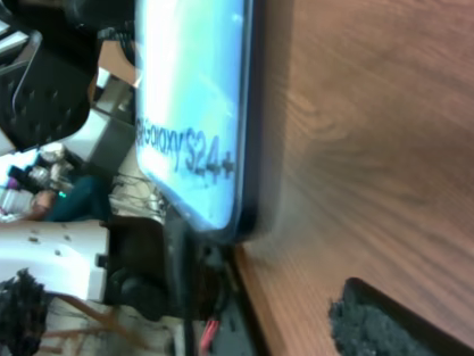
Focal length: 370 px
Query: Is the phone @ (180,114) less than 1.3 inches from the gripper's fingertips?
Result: nope
